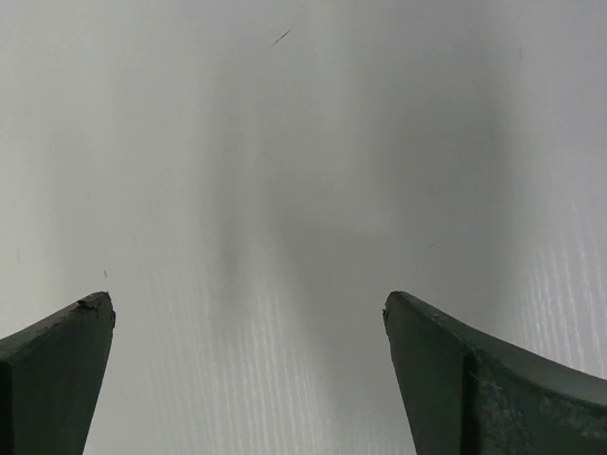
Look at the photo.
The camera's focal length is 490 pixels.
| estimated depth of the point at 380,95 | 241 millimetres. |
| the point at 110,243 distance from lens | 272 millimetres. |
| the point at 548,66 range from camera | 227 millimetres. |
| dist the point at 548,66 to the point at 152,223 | 208 millimetres. |
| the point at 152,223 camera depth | 266 millimetres. |
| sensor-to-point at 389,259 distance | 240 millimetres. |
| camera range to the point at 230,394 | 256 millimetres. |
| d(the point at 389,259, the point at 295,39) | 121 millimetres. |
